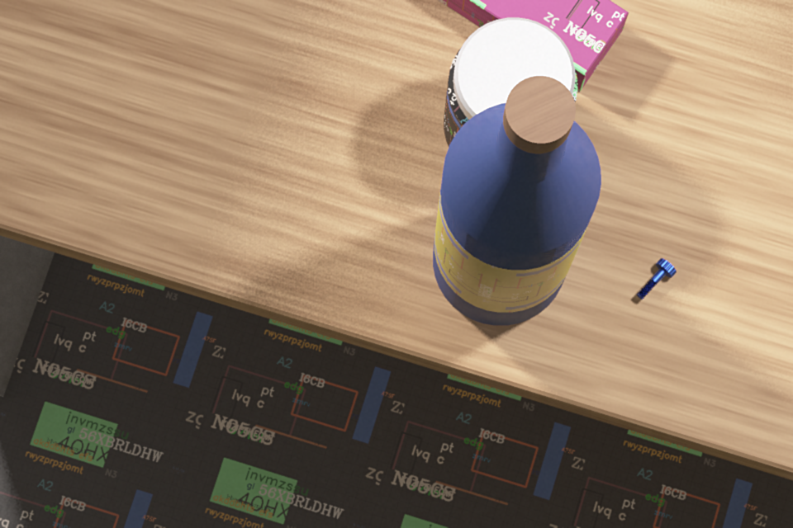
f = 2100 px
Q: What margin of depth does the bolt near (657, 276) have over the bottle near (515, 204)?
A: My estimate is 21.1 centimeters.
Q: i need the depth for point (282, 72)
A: I'd say 120.7 centimeters.
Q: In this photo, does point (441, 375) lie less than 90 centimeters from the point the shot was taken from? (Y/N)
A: N
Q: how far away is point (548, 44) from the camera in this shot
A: The depth is 110.6 centimeters.
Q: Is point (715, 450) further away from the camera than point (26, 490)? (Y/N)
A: N
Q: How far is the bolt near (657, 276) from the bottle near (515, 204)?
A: roughly 23.3 centimeters
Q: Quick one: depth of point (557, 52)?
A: About 110.6 centimeters from the camera.
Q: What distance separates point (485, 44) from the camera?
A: Roughly 110.6 centimeters from the viewpoint.
